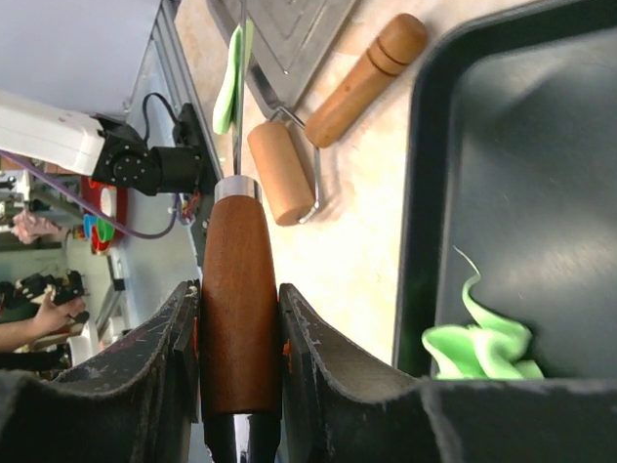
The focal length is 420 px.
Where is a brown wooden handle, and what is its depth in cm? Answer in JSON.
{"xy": [397, 45], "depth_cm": 27.2}
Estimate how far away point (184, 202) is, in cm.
63.5
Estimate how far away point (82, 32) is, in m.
0.695
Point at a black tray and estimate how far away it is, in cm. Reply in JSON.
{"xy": [536, 189], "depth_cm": 22.9}
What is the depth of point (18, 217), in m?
3.180
